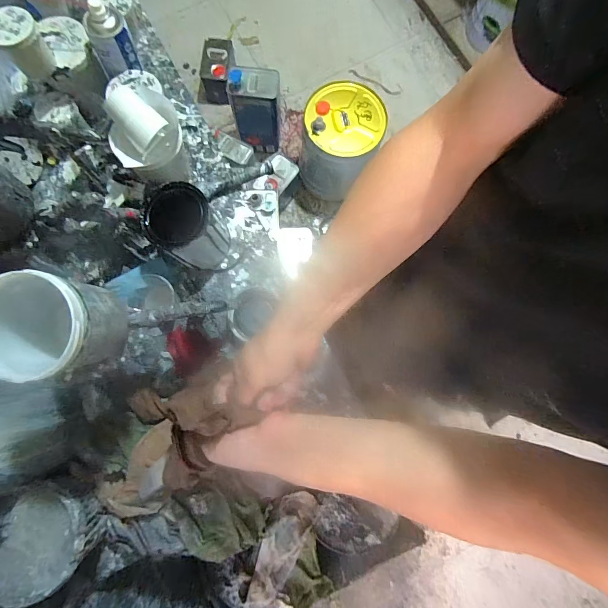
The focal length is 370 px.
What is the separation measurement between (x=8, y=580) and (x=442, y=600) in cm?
134.0

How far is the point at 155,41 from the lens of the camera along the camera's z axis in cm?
75.4

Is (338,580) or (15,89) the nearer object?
(15,89)

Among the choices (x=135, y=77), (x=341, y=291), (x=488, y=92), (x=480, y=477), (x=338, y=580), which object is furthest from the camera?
(x=338, y=580)

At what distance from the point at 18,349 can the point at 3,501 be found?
0.903 feet

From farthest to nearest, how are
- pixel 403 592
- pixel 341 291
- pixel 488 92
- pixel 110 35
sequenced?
pixel 403 592
pixel 110 35
pixel 341 291
pixel 488 92

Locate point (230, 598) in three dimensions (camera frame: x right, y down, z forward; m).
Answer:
(-0.182, 0.714, 0.900)

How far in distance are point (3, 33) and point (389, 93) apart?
4.532ft

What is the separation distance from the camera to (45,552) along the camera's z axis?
0.462m

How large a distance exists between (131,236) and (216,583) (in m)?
0.863

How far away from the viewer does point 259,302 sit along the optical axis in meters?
0.645

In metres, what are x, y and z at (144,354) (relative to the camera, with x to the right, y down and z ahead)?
(-0.277, 0.086, 0.619)

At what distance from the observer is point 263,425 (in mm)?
394

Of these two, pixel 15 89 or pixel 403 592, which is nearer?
pixel 15 89

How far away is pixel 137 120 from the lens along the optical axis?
550 millimetres

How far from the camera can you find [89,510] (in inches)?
19.33

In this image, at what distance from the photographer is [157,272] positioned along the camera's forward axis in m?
0.626

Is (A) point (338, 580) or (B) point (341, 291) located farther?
(A) point (338, 580)

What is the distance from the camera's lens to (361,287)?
37.9 centimetres

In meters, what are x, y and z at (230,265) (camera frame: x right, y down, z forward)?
(-0.137, -0.073, 0.660)

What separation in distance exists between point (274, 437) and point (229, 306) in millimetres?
242

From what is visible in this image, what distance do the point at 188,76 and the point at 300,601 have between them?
1890 mm

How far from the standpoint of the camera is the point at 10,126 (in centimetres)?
49.0
